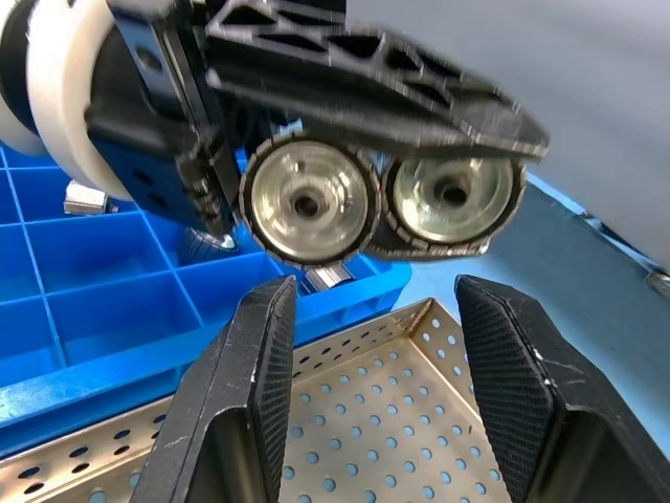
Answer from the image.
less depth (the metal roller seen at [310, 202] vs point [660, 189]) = metal roller seen at [310, 202]
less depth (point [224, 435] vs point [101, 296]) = point [224, 435]
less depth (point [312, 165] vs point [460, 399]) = point [312, 165]
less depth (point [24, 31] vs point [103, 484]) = point [24, 31]
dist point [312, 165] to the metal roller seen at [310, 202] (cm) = 1.0
